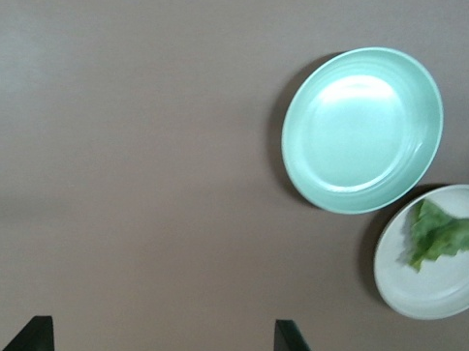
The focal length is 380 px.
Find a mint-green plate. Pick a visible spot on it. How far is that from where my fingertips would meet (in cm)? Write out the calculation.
Where the fingertips would meet: at (164, 337), depth ≈ 16.4 cm
Mint-green plate: at (362, 128), depth ≈ 46.6 cm
Ahead = object depth - fingertip depth = 46.6 - 16.4 = 30.2 cm
Right of the fingertips ≈ 22.8 cm
Down from the fingertips ≈ -14.7 cm
Distance = sqrt(ahead^2 + right^2 + down^2) = sqrt(30.2^2 + 22.8^2 + (-14.7)^2) = 40.6 cm
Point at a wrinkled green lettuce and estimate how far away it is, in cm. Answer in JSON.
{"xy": [440, 234], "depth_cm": 49.4}
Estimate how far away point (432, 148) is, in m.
0.458
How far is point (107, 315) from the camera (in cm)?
52.0
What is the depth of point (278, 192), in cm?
48.9
